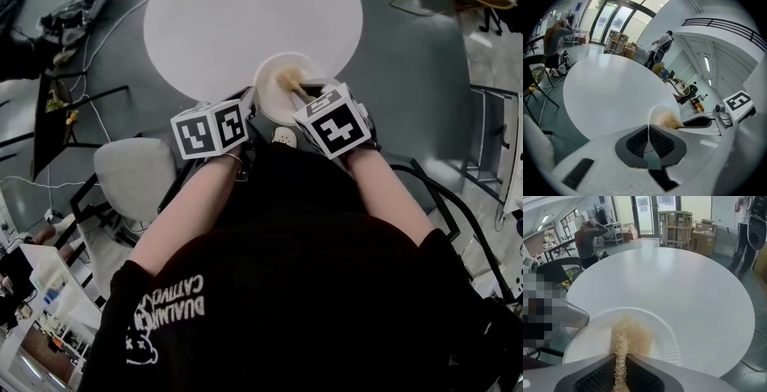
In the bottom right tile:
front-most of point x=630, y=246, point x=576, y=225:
point x=630, y=246
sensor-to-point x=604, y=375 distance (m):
0.07
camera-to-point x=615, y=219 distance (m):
3.60
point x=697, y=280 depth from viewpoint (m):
0.26
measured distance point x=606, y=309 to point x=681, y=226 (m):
2.29
